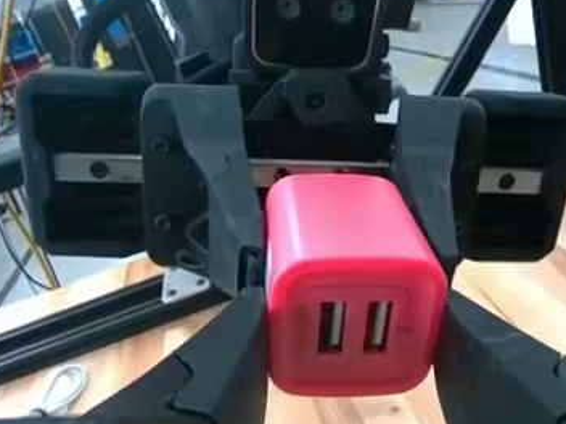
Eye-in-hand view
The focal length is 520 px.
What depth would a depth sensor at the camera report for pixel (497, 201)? 0.188 m.
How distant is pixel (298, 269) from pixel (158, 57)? 0.380 m.
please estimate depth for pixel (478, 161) 0.165 m.
